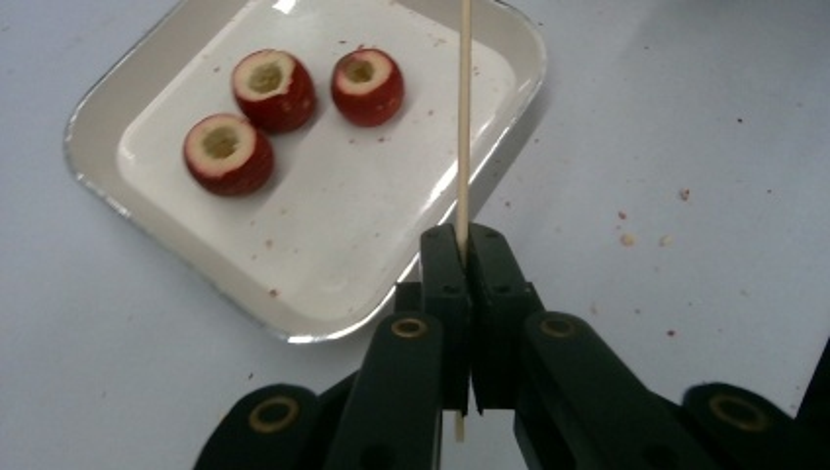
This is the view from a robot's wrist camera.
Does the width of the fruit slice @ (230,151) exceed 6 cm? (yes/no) no
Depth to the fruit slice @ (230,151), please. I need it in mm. That's 158 mm.
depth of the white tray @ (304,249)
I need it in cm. Its depth is about 15.8 cm.
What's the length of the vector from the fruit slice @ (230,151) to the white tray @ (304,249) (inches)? About 1.8 in, straight-line.
